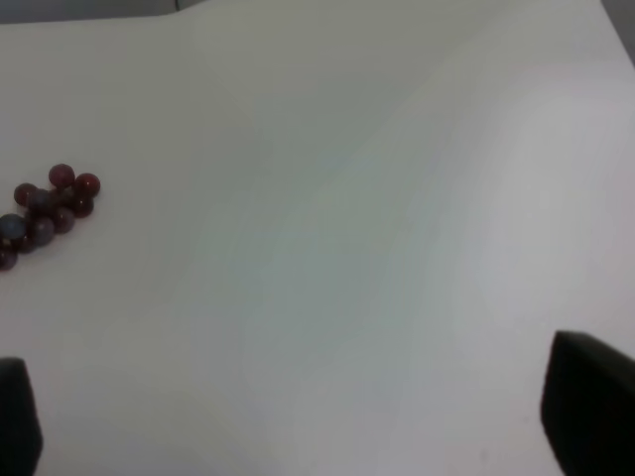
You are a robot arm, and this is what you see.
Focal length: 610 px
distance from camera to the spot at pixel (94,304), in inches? 16.3 in.
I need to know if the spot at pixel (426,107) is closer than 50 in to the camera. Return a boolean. True
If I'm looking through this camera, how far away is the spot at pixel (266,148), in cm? 49.1 cm or so.
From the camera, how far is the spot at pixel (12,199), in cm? Maybe 46.7 cm.
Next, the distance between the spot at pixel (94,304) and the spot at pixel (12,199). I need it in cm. Looks like 12.3 cm.
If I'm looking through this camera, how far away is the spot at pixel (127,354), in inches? It's 15.4 in away.
